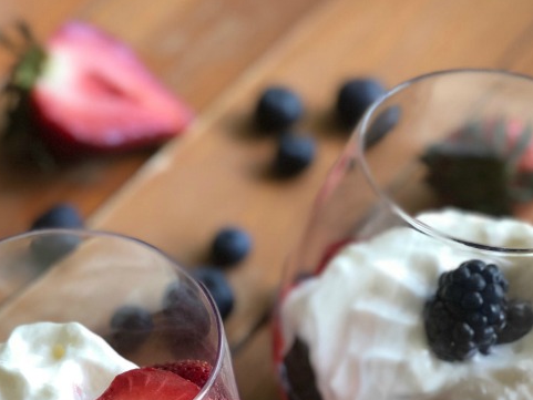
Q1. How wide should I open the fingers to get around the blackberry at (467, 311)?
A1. 1.8 cm.

